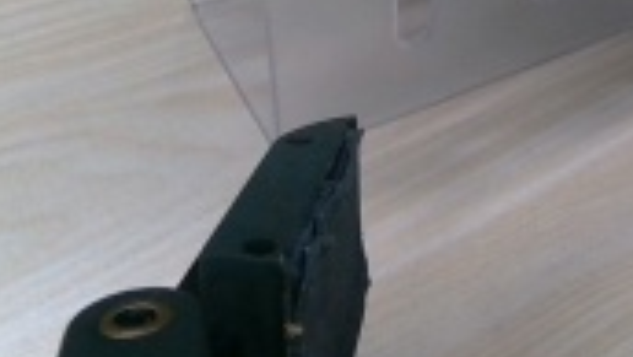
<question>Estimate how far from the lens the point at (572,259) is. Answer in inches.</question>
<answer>The depth is 7.2 inches.</answer>
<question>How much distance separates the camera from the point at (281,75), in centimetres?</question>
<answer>Its depth is about 17.2 centimetres.</answer>
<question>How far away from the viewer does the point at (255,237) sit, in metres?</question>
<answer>About 0.079 metres.</answer>
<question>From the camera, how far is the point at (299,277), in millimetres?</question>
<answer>Somewhere near 76 millimetres.</answer>
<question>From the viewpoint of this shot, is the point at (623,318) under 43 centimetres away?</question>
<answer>Yes</answer>
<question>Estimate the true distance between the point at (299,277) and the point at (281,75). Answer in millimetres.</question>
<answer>Roughly 101 millimetres.</answer>
